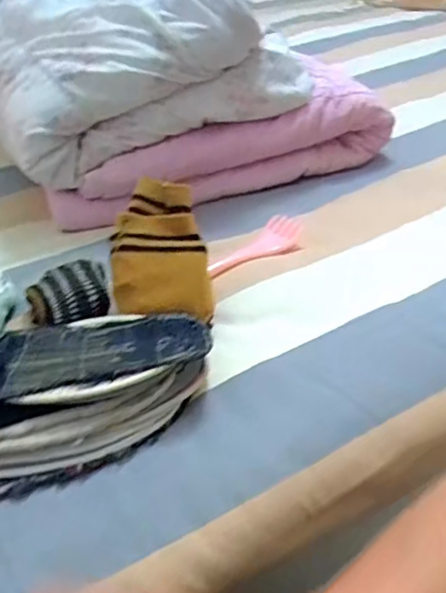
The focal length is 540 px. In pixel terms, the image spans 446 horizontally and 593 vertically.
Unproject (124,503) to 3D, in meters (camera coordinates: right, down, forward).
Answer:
(-0.058, 0.122, 0.324)

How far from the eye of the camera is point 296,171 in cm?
63.3

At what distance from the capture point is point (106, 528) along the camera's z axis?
12.37 inches

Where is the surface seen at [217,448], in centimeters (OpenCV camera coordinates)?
(-0.3, 9.7, 35.1)

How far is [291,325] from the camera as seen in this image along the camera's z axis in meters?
0.455

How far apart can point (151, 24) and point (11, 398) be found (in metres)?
0.393

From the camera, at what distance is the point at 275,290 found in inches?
18.68

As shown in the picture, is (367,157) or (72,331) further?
(367,157)

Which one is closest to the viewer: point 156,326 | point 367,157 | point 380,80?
point 156,326

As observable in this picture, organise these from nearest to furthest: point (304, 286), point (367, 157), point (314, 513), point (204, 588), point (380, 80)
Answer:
point (204, 588), point (314, 513), point (304, 286), point (367, 157), point (380, 80)

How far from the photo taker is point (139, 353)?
36.1 centimetres

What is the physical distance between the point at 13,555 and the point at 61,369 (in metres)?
0.110

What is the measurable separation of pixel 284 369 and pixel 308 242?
180 millimetres

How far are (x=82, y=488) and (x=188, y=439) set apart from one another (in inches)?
2.79

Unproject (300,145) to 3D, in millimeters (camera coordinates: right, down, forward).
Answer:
(91, -177, 623)

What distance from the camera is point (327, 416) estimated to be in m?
0.373

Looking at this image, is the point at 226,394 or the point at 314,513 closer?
the point at 314,513

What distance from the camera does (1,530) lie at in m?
0.315

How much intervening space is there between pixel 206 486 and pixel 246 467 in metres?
0.028

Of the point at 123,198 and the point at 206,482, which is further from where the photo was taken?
the point at 123,198

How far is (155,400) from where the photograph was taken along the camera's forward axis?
0.366m

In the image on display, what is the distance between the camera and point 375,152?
67.2 cm

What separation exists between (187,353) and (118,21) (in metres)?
0.382
